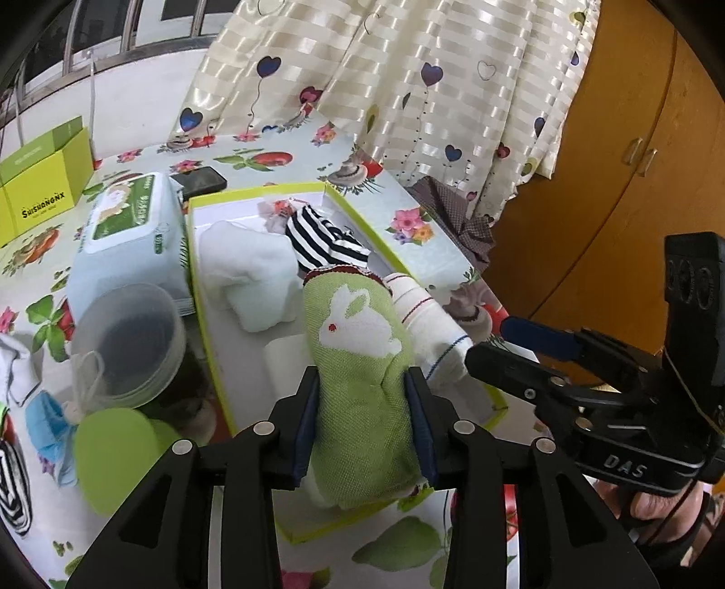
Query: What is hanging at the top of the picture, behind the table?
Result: A curtain
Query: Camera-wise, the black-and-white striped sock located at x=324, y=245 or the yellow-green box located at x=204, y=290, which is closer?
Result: yellow-green box
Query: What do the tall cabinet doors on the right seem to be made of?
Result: They seem to be made of wood.
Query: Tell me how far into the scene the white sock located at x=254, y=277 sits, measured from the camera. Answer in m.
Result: 0.160
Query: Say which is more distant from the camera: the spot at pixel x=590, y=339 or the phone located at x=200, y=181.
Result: phone located at x=200, y=181
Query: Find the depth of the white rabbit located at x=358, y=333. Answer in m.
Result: 0.118
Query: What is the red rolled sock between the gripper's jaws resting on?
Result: The sock in the jaws is green, not red.
